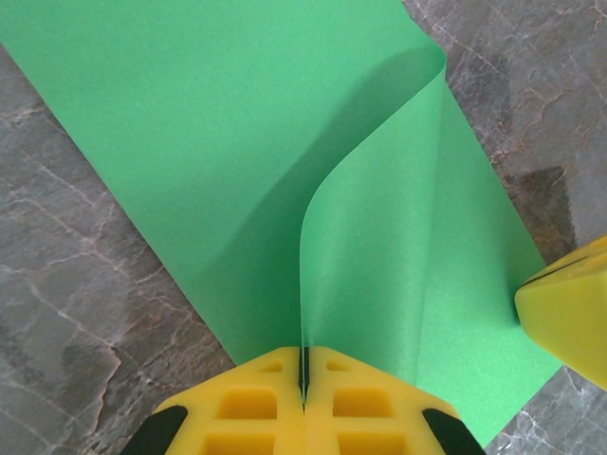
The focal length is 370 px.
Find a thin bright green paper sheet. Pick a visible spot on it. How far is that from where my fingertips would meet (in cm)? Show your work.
Where the fingertips would meet: at (303, 366), depth ~ 9.4 cm
Thin bright green paper sheet: at (215, 113), depth ~ 9.0 cm
Forward = object depth - fingertip depth = 9.0 - 9.4 = -0.4 cm
Right of the fingertips ~ -2.1 cm
Down from the fingertips ~ -6.3 cm
Distance = sqrt(forward**2 + right**2 + down**2) = sqrt((-0.4)**2 + (-2.1)**2 + (-6.3)**2) = 6.7 cm
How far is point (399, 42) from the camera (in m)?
0.11
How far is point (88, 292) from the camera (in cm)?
8.3
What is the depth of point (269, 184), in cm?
9.3
